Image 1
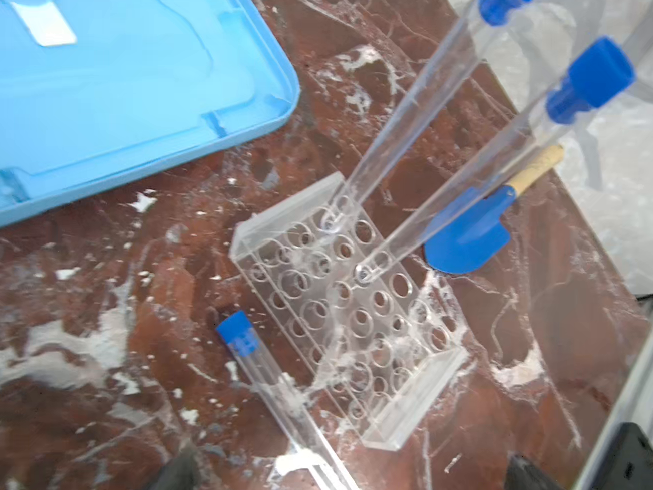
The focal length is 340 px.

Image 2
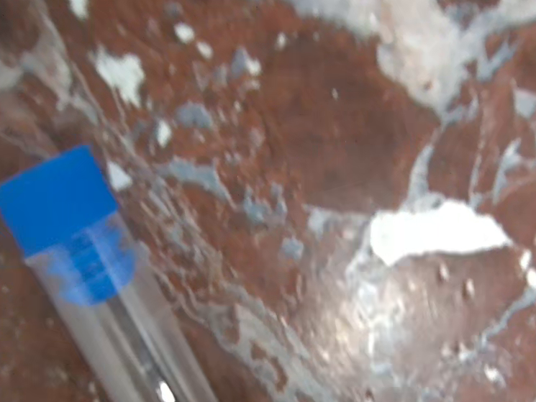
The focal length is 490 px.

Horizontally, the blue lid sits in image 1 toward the right.
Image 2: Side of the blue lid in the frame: left.
